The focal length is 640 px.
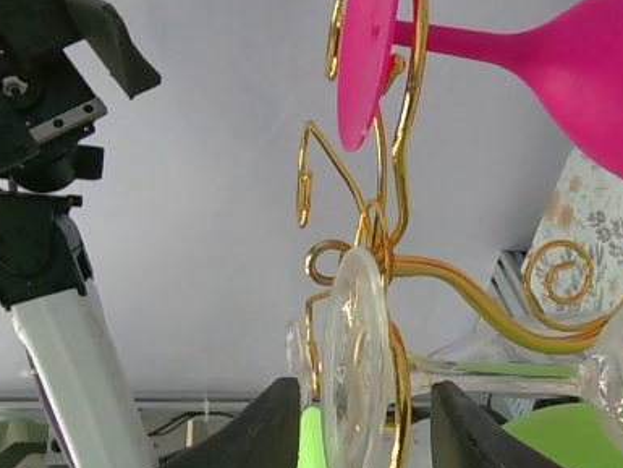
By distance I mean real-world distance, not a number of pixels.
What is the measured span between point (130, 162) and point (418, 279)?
1.287 ft

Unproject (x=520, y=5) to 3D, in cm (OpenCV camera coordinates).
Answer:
(21.5, -23.3, 65.8)

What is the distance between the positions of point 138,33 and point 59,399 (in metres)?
0.36

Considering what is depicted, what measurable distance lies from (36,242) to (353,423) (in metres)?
0.36

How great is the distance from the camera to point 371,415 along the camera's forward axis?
0.16 metres

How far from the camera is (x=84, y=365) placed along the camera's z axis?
1.564 feet

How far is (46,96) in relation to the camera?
0.41m

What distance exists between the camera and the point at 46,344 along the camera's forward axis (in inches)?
18.40

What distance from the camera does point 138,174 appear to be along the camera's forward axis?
73.1 centimetres

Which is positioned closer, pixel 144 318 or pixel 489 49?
pixel 489 49

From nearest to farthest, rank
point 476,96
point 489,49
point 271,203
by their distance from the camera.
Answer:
point 489,49 → point 476,96 → point 271,203

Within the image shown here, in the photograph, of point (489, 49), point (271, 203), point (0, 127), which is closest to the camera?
point (489, 49)

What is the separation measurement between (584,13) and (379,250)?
0.372ft

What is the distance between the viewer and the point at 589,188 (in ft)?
2.15

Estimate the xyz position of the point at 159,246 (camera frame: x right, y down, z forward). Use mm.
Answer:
(-182, 18, 786)

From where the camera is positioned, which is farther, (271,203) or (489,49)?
(271,203)

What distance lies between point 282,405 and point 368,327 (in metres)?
0.06

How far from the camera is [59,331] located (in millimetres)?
469

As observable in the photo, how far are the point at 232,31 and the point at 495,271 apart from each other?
46.0 centimetres

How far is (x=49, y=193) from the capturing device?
490 mm

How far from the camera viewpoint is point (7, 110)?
1.308ft

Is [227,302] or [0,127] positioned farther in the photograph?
[227,302]

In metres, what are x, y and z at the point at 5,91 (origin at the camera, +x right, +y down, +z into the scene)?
(-0.184, -0.085, 0.410)
